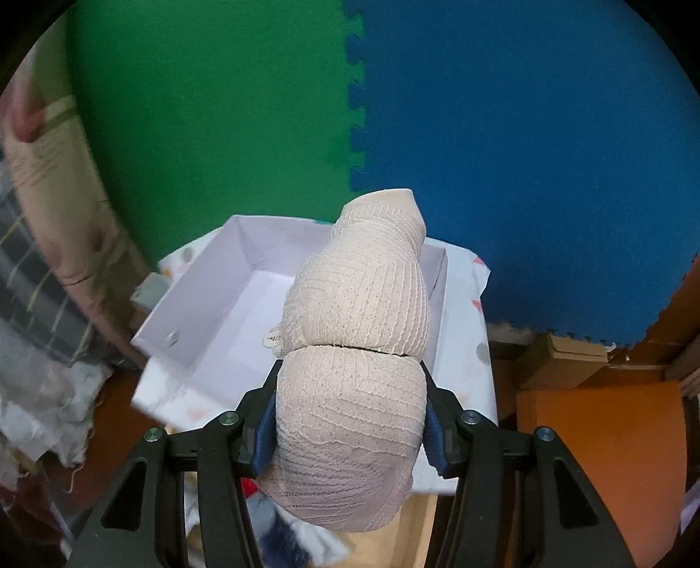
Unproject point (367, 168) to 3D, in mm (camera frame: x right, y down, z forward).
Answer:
(26, -207, 400)

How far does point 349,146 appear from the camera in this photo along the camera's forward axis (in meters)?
0.375

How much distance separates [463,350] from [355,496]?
28.2 cm

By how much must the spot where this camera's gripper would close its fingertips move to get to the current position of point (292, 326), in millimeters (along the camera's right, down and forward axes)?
(-23, -25, -29)

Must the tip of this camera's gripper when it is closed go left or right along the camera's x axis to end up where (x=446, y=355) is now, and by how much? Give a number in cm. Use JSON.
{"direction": "right", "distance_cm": 11.7}

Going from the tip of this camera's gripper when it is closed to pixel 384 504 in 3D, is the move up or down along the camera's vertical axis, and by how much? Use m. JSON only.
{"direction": "down", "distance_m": 0.044}

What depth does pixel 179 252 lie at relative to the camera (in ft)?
1.550

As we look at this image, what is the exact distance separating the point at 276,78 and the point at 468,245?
0.434m

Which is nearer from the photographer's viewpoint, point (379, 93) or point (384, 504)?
point (384, 504)

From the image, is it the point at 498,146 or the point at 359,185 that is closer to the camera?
the point at 498,146

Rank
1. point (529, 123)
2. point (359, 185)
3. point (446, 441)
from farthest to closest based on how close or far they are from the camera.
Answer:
point (359, 185)
point (529, 123)
point (446, 441)

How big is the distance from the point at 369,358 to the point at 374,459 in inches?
1.36

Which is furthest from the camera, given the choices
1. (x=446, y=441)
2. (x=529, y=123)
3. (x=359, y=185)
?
(x=359, y=185)

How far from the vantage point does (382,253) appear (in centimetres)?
10.6

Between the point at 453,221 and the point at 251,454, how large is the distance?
0.456 meters

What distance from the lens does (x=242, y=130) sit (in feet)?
1.217

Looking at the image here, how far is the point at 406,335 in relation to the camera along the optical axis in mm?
96

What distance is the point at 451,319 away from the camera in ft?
1.146

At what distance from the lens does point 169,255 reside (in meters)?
0.472

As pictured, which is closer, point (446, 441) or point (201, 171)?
point (446, 441)

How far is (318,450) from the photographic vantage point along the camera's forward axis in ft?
0.248

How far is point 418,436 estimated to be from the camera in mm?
84

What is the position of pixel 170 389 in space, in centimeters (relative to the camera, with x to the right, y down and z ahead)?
(-24.2, 12.5, 28.7)

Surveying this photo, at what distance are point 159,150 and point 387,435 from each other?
2.077ft

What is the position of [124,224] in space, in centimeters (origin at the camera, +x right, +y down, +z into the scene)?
(-61.0, -19.4, 51.6)

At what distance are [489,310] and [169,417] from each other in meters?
0.643

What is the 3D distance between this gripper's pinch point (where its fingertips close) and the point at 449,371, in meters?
0.217
